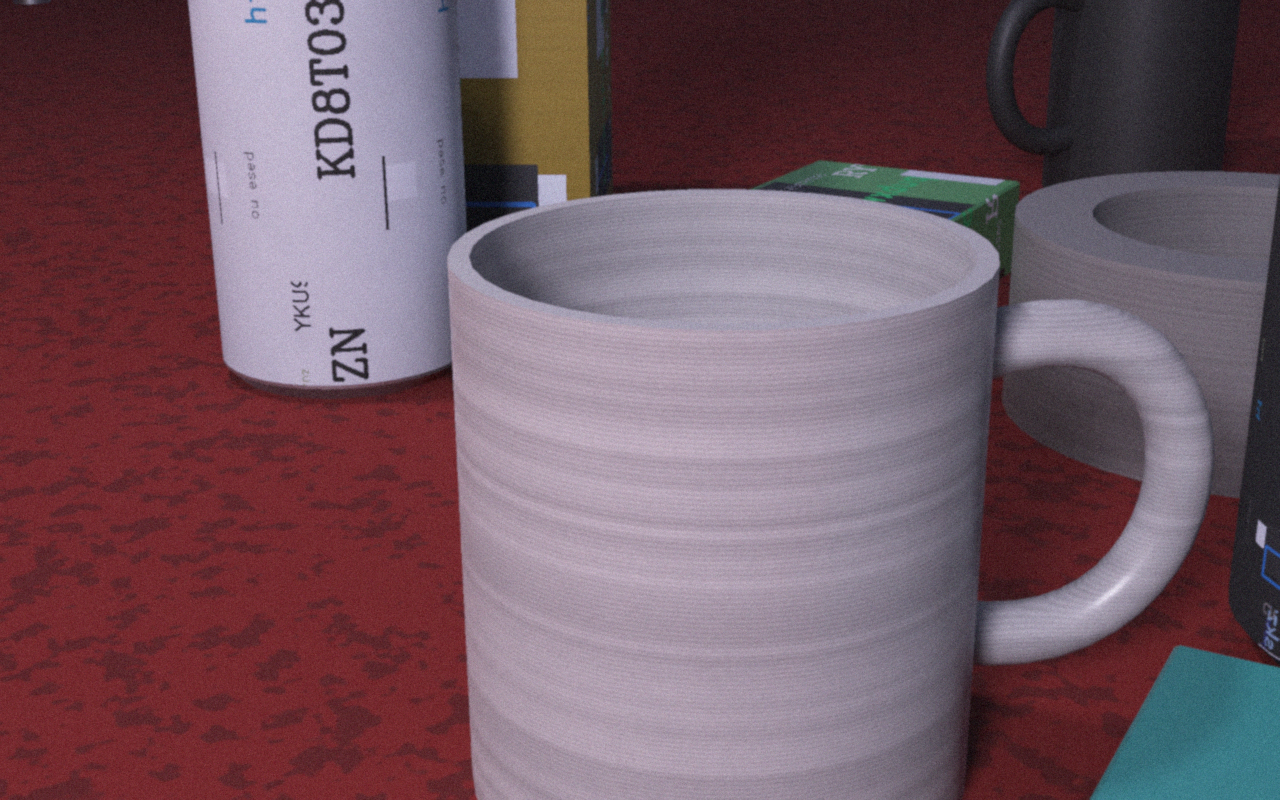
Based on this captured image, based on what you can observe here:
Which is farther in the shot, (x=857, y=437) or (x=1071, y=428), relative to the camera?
(x=1071, y=428)

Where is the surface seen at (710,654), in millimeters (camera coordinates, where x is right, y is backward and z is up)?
(9, -211, -33)

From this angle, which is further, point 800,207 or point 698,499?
point 800,207

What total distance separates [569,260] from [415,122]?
0.511 feet

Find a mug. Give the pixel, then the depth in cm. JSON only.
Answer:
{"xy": [763, 493], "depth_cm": 20.4}

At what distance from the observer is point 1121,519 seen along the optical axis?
0.346m

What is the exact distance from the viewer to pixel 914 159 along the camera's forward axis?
0.697 metres

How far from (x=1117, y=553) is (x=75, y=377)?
0.291 metres

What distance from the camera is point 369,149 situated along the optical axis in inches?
15.67

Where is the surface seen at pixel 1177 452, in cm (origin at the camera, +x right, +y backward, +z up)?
(7.9, -24.4, -0.8)

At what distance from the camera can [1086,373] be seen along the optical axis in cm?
37.0

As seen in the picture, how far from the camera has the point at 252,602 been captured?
313 millimetres

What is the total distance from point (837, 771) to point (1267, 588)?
99 millimetres

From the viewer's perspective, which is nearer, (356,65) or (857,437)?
(857,437)

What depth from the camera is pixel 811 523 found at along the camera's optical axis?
206 millimetres

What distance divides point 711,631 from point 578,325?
4.3 cm

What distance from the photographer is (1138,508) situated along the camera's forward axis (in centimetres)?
25.2

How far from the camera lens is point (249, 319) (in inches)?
16.37
